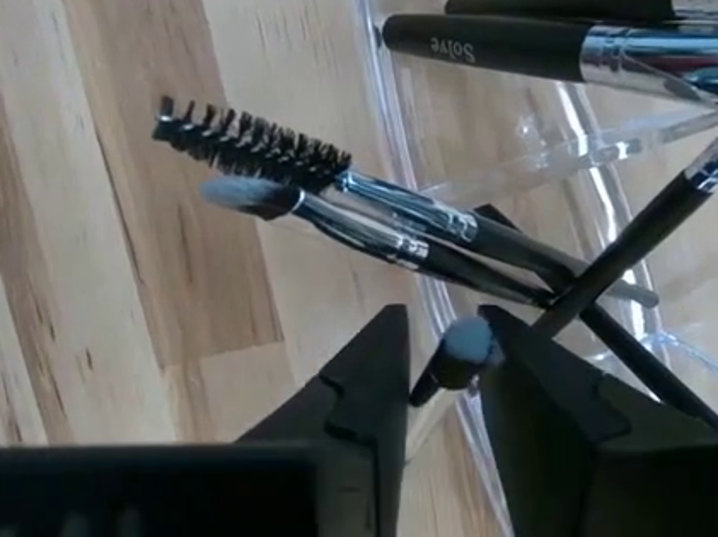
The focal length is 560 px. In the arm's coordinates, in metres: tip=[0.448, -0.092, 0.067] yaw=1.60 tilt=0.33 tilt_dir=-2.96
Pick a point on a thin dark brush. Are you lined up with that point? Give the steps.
Thin dark brush: pixel (468, 343)
Going straight down, the gripper lands at: (441, 283)
Gap right in the image ≈ 0.003 m
Gap up in the image ≈ 0.000 m
Image right, in the arm's axes = (cos(yaw), sin(yaw)) = (cos(1.60), sin(1.60)) = (-0.029, 1.000)
Image up, in the arm's axes = (-sin(yaw), cos(yaw)) = (-1.000, -0.029)
Move = gap right × image right + gap up × image up = 0.003 × (-0.029, 1.000) + 0.000 × (-1.000, -0.029) = (0.000, 0.003) m
New position = tip + move = (0.448, -0.092) + (0.000, 0.003) = (0.448, -0.089) m
Length of the move = √(0.000² + 0.003²) = 0.003 m
Lined up (within 0.02 m)? 0.003 < 0.02, so yes
